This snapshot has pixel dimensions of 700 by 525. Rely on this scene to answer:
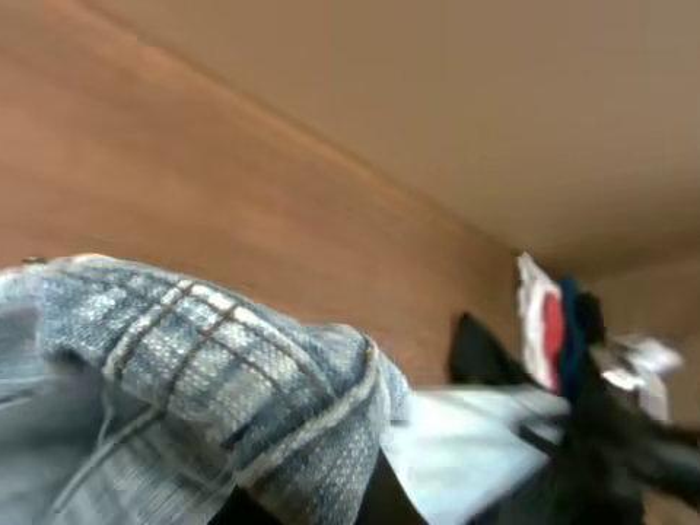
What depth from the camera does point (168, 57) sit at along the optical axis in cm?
45.4

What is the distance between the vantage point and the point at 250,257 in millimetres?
436

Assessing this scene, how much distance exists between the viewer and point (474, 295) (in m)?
0.712

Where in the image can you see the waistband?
[199,363]

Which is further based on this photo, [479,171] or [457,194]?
[457,194]

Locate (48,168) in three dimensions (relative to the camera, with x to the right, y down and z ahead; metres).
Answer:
(-0.221, -0.069, 0.333)

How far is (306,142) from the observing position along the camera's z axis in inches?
22.04

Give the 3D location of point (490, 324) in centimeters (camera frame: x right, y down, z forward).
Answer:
(20.7, 9.2, 71.2)

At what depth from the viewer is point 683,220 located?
2.512 ft

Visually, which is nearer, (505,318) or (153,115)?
(153,115)

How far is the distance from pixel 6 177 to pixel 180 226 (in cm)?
12.8

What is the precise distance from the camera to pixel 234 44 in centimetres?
44.8

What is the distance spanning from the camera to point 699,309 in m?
0.852

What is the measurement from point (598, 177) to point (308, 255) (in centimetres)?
42.9

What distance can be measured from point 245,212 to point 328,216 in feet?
0.377

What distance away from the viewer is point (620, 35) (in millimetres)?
451

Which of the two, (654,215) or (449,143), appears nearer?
(449,143)

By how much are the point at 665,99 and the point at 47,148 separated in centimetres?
60.3
